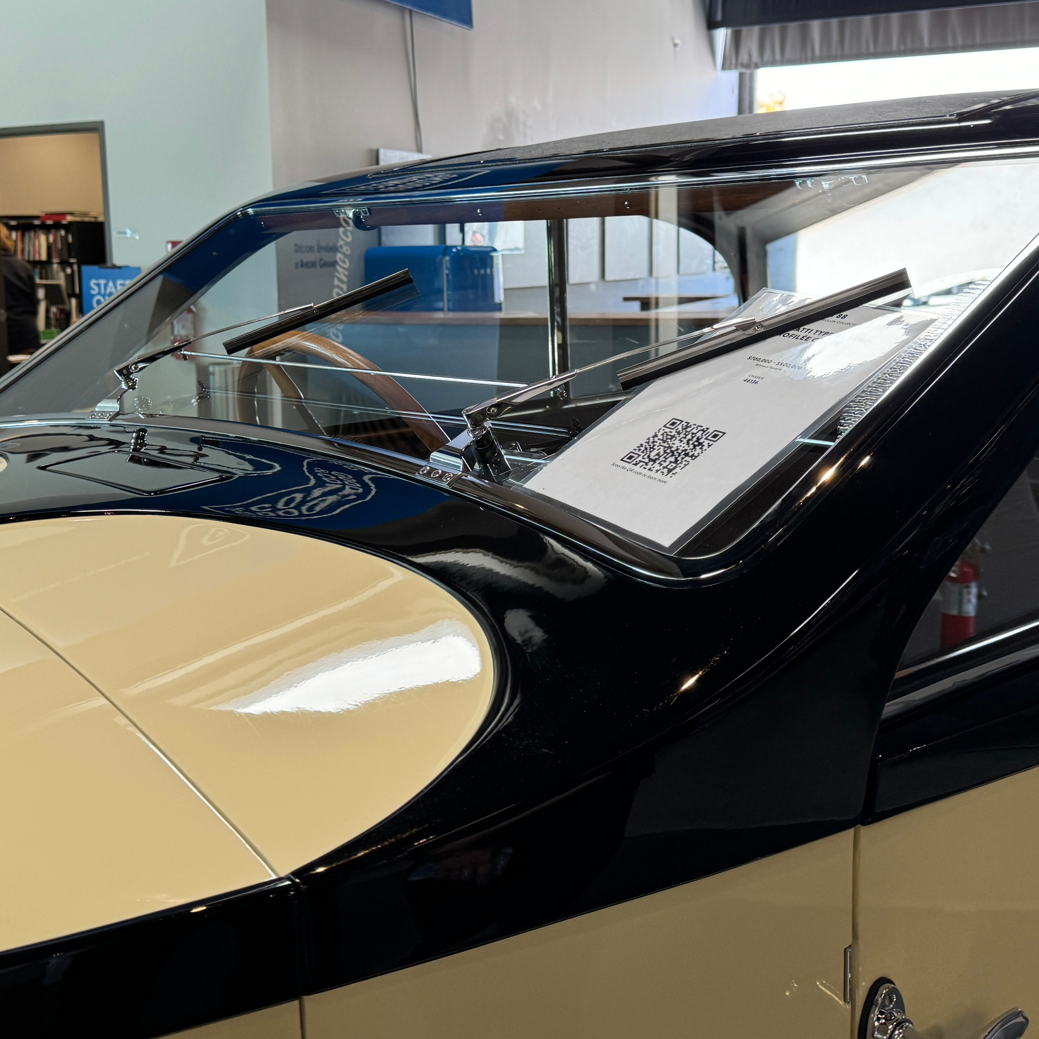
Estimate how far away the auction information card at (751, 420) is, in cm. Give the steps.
Opposite edges: (527, 486), (929, 319)
True size ≈ 30.0 cm
Size in the image = √((929 - 527)² + (486 - 319)²) = 435 px
Focal length ≈ 1190 px
Depth = focal length × true size / size in the image = 1190 × 30.0 / 435 = 82.1 cm
